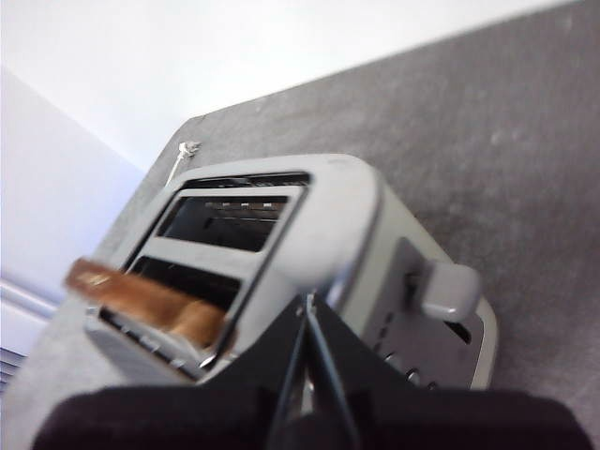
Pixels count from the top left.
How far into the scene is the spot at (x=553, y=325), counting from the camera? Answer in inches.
It's 11.2 in away.
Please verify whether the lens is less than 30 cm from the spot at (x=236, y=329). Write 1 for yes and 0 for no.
1
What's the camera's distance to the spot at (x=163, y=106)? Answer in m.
1.063 m.
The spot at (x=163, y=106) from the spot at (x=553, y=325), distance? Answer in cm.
About 100.6 cm.
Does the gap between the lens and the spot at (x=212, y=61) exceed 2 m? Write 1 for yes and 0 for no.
0
